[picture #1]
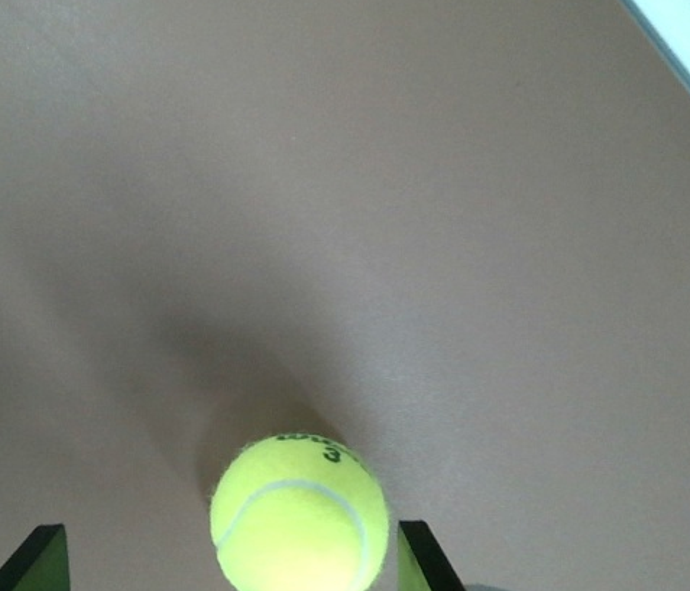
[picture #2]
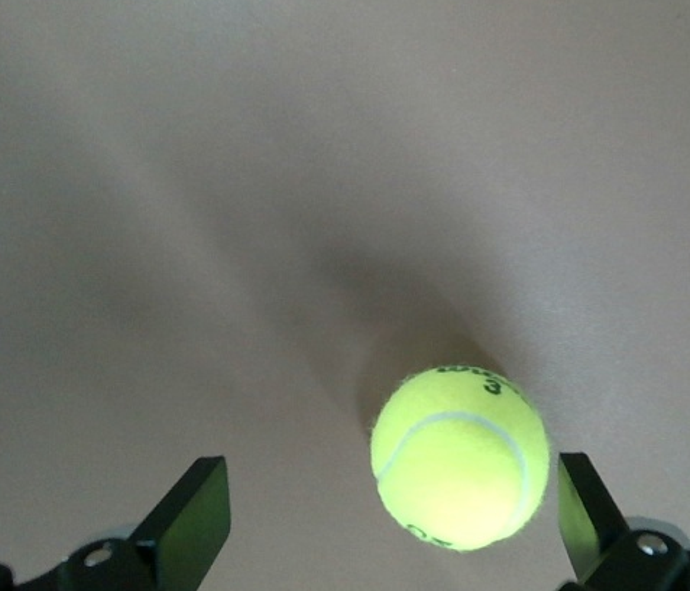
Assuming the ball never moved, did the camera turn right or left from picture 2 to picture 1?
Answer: Right
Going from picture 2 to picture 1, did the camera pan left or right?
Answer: Right
